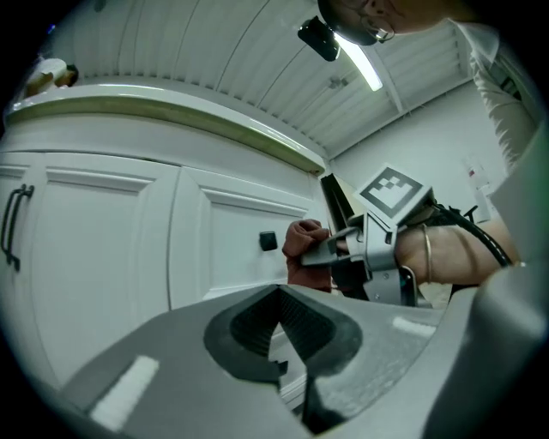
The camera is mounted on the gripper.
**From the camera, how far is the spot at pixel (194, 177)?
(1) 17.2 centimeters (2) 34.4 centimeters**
1

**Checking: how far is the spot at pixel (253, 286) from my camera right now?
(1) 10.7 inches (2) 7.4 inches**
2

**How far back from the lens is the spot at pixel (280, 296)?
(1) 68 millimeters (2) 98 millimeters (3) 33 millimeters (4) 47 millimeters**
2

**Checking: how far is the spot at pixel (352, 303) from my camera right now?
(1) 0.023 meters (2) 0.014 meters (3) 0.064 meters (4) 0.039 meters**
3

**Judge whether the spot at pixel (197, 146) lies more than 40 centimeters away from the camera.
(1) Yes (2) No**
2

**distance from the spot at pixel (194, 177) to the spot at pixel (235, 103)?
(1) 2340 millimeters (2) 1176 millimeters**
1

